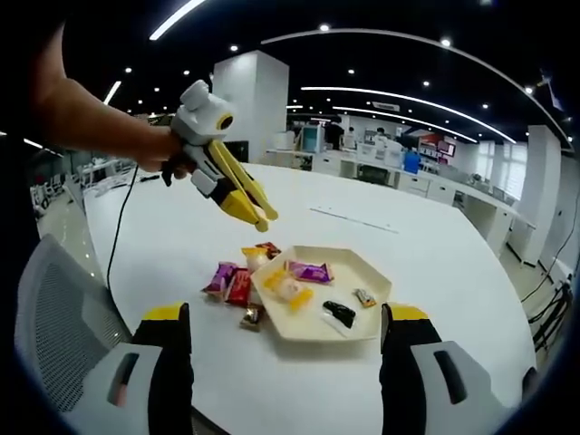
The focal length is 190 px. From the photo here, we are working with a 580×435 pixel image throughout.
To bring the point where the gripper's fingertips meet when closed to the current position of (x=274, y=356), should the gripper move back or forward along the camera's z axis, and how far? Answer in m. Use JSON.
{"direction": "forward", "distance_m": 0.060}

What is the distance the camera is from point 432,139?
171.90 inches

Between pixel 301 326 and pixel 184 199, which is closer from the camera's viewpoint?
pixel 301 326

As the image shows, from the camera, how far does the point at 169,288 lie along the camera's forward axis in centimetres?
26.8

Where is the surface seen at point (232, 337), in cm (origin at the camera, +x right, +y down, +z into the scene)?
(-6.9, 15.0, 20.7)

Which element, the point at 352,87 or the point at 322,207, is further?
the point at 352,87

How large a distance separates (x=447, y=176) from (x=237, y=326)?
4.117m

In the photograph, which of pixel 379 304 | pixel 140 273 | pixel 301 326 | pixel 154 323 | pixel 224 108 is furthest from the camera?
pixel 140 273

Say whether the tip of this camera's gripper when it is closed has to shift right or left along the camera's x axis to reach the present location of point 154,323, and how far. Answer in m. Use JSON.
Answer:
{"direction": "left", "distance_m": 0.077}

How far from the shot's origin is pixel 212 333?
0.684 ft

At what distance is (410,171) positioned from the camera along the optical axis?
79.26 inches

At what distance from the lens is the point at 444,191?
1730 millimetres

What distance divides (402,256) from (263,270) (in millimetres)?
329

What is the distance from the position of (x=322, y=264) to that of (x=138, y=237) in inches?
18.30

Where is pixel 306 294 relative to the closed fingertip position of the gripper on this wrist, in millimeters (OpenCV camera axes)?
(19, 53, 140)

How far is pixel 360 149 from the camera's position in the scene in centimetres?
222.9

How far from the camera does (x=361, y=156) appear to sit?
2252mm

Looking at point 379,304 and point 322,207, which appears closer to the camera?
point 379,304

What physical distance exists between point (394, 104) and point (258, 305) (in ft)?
21.539

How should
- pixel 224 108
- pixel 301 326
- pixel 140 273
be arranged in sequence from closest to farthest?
pixel 224 108, pixel 301 326, pixel 140 273

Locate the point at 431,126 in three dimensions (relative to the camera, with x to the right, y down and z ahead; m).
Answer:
(4.741, -3.095, 4.308)

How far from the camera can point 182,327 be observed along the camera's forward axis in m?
0.072

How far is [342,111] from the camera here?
17.248 feet

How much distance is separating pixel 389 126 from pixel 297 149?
14.246ft

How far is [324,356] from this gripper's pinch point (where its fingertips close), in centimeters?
13.0

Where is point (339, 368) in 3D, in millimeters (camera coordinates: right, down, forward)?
(63, 174, 171)

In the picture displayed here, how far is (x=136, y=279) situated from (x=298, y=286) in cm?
30.1
